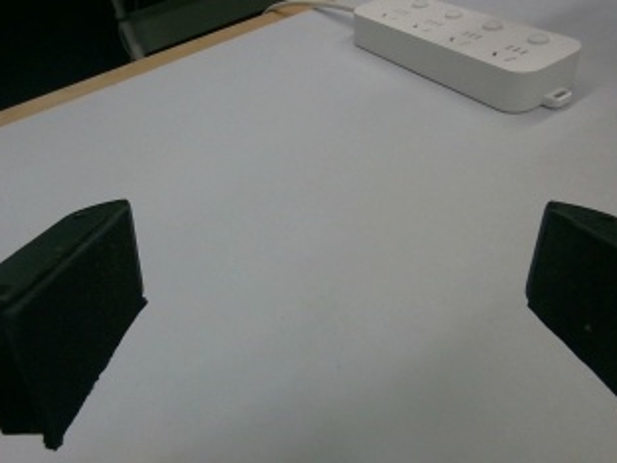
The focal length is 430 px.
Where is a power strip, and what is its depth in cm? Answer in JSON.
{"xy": [505, 62], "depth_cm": 30.0}
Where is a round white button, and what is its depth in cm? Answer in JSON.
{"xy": [538, 38], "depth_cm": 31.6}
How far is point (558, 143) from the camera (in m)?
0.28
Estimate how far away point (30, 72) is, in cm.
172.2
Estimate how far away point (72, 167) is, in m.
0.35
